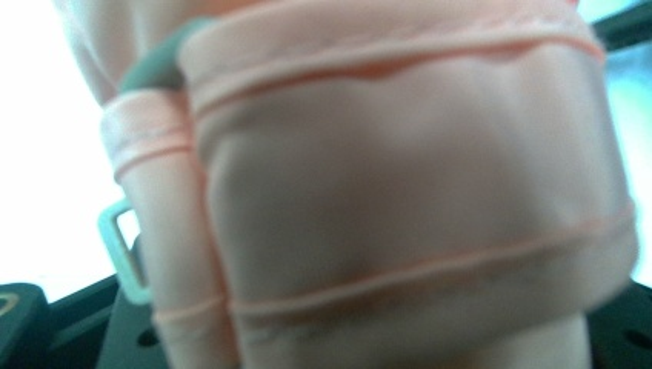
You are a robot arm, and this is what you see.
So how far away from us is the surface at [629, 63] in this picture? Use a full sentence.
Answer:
The distance from the camera to the surface at [629, 63] comes out to 21.0 cm.
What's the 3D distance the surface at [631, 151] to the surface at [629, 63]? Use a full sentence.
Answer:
The estimated distance from the surface at [629, 63] to the surface at [631, 151] is 6.0 cm.
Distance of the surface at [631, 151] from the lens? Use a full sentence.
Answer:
The surface at [631, 151] is at a depth of 19.5 cm.
